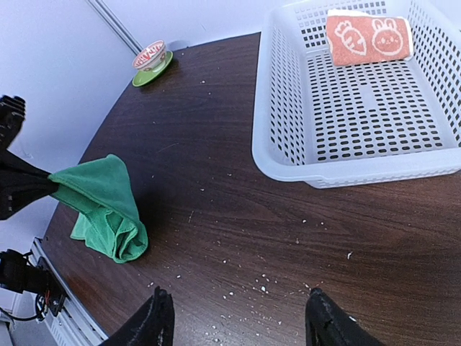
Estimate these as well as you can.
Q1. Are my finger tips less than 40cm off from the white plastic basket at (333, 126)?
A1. Yes

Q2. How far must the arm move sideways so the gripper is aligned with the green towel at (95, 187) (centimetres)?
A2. Left 17.8cm

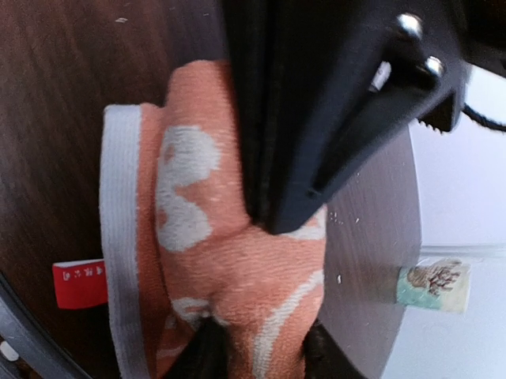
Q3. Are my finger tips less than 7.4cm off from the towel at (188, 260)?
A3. Yes

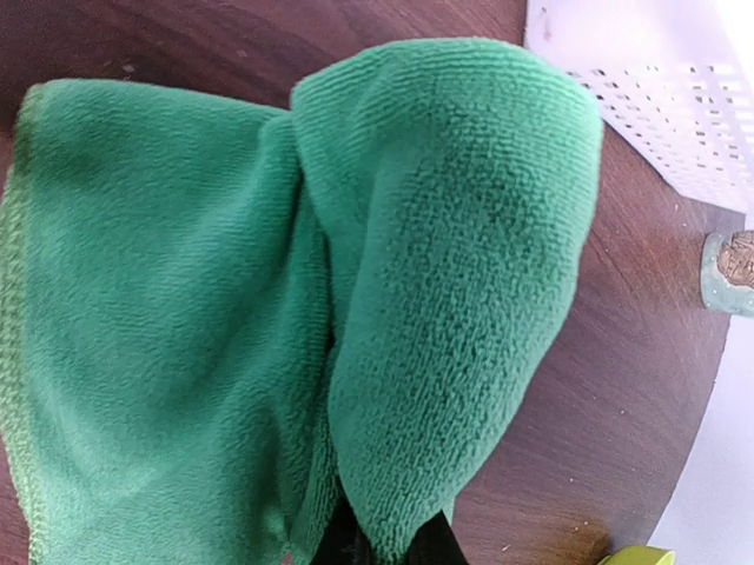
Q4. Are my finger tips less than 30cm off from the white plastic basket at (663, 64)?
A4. Yes

